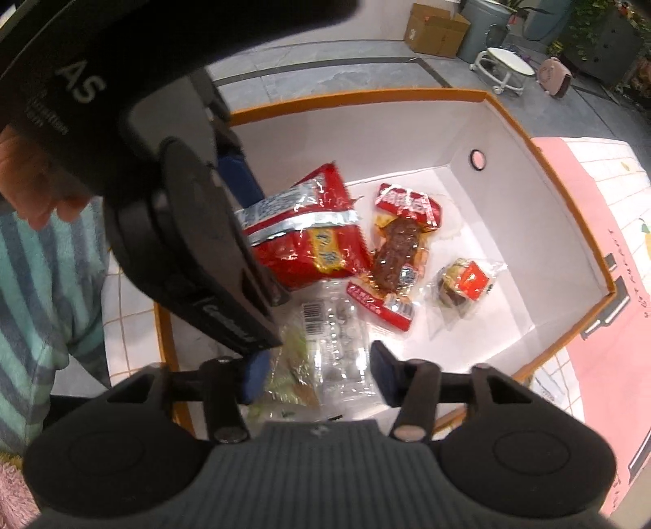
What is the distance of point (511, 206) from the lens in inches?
9.53

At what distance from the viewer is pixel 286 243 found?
0.176 m

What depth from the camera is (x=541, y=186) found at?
199mm

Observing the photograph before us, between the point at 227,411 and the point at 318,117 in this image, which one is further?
the point at 318,117

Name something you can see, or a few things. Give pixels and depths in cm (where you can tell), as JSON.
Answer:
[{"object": "clear-wrapped pack", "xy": [329, 346]}, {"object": "box", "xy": [570, 212], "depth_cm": 17.8}, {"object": "white stool", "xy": [505, 68], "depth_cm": 98.8}]

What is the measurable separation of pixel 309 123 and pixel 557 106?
1883 mm

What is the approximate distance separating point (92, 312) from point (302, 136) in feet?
0.795

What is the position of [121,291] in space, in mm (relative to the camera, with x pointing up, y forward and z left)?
(-15, 239, 184)

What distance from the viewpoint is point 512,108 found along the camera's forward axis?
1.046 m

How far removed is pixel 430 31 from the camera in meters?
1.022

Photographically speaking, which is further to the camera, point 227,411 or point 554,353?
point 554,353

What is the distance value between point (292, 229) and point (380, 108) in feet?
0.406

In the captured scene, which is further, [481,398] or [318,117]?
[318,117]

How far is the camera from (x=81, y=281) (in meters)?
0.209

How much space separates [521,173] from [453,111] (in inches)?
3.26

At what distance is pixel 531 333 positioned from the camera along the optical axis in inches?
9.31

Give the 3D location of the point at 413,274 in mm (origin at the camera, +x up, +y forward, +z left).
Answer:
(1, 251, -79)

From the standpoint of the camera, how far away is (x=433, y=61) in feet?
3.667
